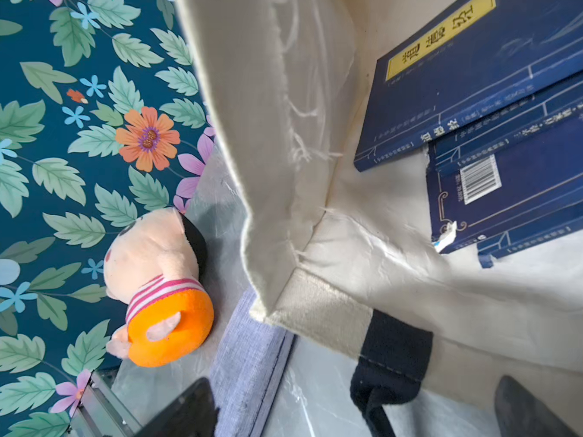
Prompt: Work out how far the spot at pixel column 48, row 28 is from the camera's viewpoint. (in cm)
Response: ~48.3 centimeters

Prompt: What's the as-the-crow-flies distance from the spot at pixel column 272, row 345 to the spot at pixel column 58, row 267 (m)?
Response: ~0.416 meters

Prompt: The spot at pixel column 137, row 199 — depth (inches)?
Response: ~21.7 inches

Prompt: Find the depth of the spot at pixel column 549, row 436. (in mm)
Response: ~60 millimeters

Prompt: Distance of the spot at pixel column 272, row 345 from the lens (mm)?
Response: ~231 millimeters

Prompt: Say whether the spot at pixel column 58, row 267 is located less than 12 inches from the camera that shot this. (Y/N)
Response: N

